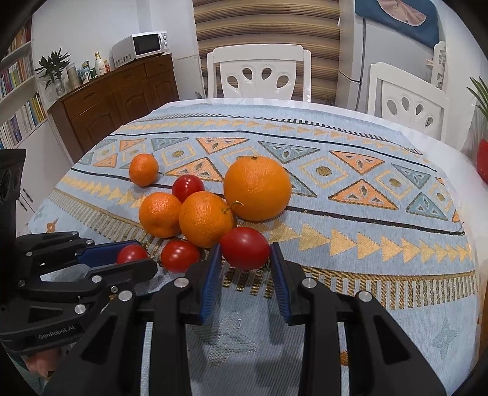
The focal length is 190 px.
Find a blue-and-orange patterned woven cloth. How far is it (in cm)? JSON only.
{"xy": [366, 244], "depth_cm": 14.0}
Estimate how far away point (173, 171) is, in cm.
23.0
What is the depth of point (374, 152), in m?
0.225
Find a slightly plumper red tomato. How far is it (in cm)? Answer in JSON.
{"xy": [244, 248], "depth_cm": 11.1}
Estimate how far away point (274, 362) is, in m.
0.088
